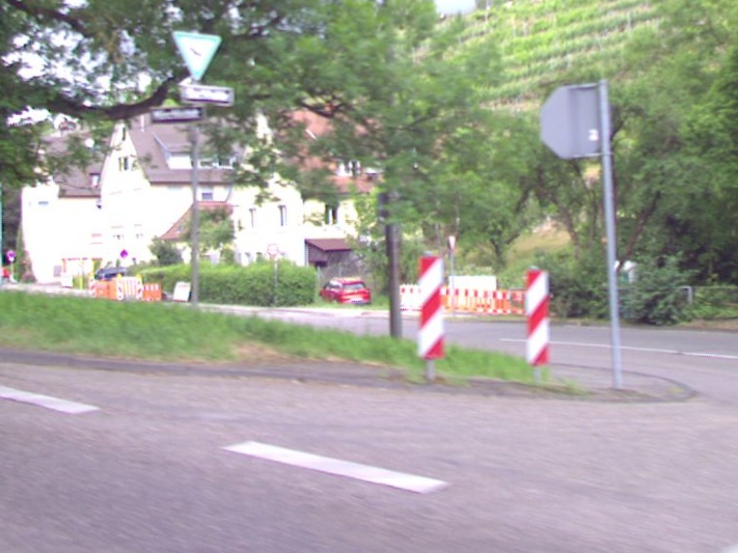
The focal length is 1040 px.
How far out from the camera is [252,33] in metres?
16.8

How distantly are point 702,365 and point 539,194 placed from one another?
1316cm

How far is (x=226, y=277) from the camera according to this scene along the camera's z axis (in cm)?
5180

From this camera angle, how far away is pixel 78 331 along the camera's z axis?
33.5 ft

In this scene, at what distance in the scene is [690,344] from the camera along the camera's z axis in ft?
74.9

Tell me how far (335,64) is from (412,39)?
129 centimetres

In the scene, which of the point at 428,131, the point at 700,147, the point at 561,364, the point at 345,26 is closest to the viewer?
the point at 428,131

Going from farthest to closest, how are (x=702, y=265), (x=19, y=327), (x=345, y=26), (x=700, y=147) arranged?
(x=702, y=265)
(x=700, y=147)
(x=345, y=26)
(x=19, y=327)

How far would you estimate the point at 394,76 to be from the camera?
13977 mm

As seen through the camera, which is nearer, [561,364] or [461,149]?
[461,149]

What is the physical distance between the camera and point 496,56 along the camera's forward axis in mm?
15024

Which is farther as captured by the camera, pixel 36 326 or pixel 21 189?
pixel 21 189

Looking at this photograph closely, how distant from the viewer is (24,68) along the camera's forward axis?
50.3 ft

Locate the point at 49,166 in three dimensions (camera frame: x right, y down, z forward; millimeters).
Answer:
(-6120, -2066, 19715)

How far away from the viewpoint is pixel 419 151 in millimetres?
14883

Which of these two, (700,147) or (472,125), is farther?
(700,147)

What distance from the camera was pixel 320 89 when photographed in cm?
1531

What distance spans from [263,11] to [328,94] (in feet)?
4.92

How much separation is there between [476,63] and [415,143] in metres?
1.45

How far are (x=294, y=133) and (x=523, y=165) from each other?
351cm

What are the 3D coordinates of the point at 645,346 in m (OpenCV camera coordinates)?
(6.15, 1.47, 23.35)

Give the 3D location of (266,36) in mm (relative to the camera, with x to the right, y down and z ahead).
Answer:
(-1616, -3669, 15993)

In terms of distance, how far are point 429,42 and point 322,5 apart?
6.73ft
